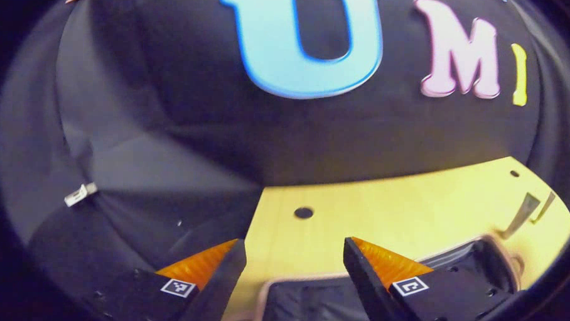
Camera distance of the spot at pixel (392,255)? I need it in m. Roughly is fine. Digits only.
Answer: 0.10
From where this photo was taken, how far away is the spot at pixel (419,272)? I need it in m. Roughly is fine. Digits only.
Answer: 0.08
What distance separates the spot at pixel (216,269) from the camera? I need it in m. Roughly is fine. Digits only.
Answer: 0.09
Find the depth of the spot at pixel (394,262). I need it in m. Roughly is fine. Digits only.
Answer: 0.09
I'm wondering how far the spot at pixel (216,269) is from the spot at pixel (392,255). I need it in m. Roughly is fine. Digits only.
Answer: 0.10
